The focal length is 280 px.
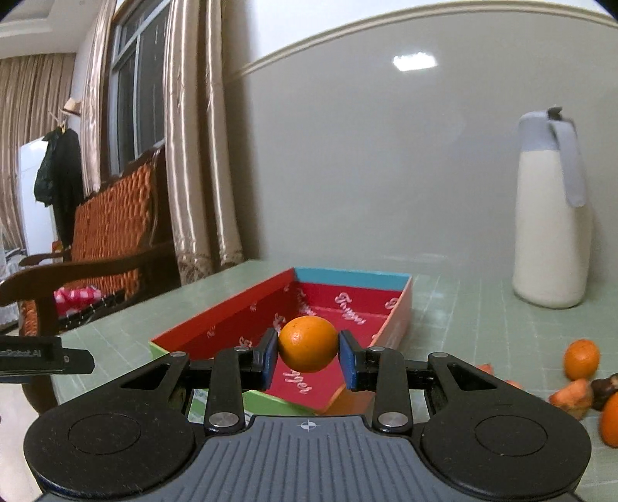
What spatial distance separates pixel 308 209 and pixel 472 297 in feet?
1.345

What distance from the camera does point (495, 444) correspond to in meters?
0.041

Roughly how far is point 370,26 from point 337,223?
18.16 inches

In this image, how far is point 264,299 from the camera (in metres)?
0.349

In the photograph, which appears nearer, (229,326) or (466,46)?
(229,326)

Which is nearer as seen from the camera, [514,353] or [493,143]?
[514,353]

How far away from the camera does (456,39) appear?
36.4 cm

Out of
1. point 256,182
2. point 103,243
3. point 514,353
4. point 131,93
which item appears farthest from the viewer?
point 131,93

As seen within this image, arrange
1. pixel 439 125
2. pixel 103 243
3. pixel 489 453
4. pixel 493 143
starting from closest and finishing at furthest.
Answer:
pixel 489 453 < pixel 493 143 < pixel 439 125 < pixel 103 243

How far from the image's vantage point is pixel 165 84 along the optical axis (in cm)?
67.1

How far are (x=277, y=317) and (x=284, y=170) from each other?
427 mm

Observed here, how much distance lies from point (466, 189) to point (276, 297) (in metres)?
0.380

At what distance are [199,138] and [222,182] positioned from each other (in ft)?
0.473

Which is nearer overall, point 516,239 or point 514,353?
point 514,353

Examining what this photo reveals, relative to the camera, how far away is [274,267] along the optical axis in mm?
646

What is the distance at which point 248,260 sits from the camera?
0.727m

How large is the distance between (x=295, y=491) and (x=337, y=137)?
0.623 metres

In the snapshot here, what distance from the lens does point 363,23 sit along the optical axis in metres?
0.454

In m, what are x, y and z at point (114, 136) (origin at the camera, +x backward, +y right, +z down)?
(-1.520, -1.333, -0.898)

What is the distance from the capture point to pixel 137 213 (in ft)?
2.688

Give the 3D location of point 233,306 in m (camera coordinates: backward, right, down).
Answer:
(-0.304, -0.080, 0.043)

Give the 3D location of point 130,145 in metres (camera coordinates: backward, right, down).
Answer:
(-1.482, -1.132, -0.776)

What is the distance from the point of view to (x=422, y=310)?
362mm
